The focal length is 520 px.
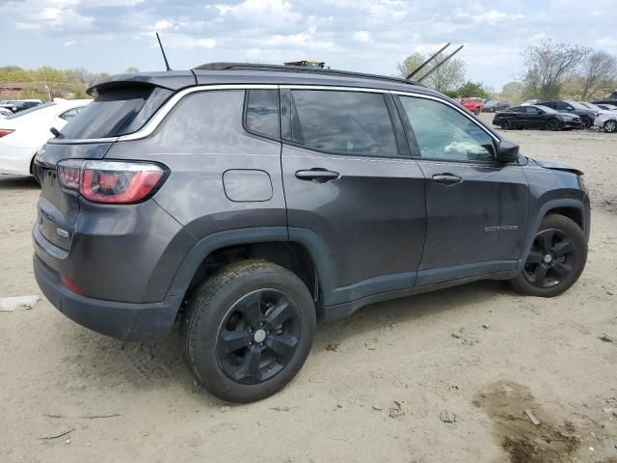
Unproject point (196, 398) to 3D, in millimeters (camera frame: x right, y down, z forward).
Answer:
(-649, 966, 3004)

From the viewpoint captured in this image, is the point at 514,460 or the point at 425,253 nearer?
the point at 514,460

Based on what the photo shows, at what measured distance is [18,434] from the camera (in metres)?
2.67

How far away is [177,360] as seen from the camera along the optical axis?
342 cm

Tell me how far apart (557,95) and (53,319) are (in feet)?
211

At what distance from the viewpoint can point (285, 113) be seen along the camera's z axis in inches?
119

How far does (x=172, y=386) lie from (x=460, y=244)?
217cm

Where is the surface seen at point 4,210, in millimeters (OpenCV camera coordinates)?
(-4474, -305, 7652)

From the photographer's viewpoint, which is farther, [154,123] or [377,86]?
[377,86]

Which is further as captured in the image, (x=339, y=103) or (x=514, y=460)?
(x=339, y=103)

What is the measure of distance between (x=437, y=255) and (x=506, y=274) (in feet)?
2.87

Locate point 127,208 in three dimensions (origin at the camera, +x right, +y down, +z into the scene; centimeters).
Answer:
(-87, -11, 250)

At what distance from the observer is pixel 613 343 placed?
145 inches

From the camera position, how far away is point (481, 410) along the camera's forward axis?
9.58 feet

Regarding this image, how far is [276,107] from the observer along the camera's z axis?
9.87 feet

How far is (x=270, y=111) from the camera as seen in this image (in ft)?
9.80

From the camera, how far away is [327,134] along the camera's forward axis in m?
3.17

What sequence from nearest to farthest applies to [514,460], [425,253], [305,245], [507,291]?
[514,460] → [305,245] → [425,253] → [507,291]

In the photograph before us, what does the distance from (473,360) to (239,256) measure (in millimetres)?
1710

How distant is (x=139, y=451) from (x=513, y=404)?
80.6 inches

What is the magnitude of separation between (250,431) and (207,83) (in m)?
1.87

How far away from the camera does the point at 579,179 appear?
4480 millimetres

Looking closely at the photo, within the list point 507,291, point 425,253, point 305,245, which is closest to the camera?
point 305,245
